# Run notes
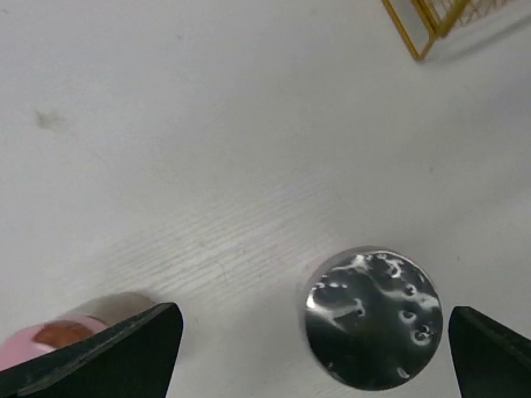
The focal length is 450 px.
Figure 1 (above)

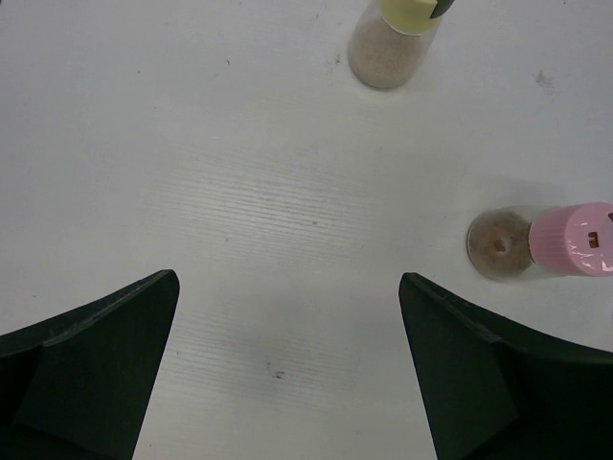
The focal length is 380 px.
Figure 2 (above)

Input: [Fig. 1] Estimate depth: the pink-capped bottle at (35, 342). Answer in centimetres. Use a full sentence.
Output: The scene depth at the pink-capped bottle at (35, 342) is 20.7 cm.
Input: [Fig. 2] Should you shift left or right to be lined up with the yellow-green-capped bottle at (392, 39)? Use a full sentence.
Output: For alignment with the yellow-green-capped bottle at (392, 39), the direction of travel is right.
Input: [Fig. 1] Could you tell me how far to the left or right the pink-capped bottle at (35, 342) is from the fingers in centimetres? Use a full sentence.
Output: Taken left-right from the claw, the pink-capped bottle at (35, 342) is located 13.1 cm to the left.
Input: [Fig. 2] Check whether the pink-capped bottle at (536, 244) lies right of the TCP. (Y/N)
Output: Y.
